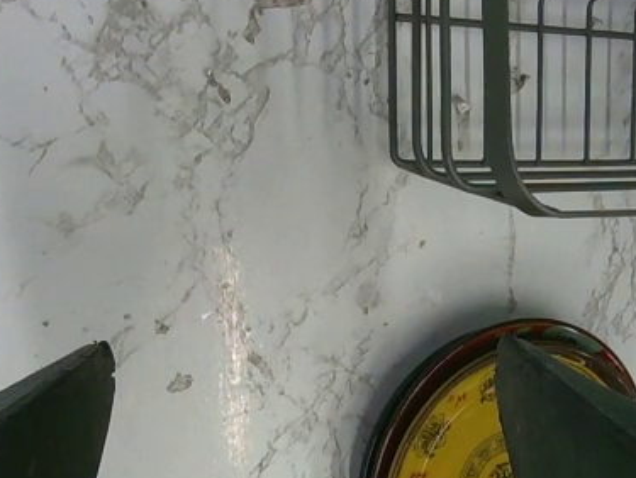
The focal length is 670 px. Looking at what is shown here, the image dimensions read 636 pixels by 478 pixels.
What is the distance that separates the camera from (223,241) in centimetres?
27.8

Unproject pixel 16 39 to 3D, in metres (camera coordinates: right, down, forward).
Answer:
(-0.110, -0.072, 0.243)

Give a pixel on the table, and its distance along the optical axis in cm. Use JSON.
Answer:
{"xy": [14, 121], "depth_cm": 24.4}

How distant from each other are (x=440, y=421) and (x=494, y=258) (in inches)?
3.41

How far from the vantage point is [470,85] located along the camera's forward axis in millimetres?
322

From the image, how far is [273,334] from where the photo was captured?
288mm

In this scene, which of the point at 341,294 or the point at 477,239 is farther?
the point at 477,239

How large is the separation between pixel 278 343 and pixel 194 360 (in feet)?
0.125

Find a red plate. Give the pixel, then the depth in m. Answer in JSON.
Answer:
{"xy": [372, 451], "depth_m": 0.289}

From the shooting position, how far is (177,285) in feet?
0.888

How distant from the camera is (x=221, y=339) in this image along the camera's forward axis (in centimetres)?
27.9

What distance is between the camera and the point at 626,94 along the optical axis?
36.3cm

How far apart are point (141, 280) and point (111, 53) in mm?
88

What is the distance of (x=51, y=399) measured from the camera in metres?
0.112

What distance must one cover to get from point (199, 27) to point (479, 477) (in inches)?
9.42

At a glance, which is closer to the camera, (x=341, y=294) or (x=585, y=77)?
(x=341, y=294)

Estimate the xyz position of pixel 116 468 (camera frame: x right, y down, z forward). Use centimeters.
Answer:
(-8.2, 9.4, 26.4)

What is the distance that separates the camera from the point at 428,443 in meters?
0.301

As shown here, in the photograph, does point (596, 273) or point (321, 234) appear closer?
point (321, 234)
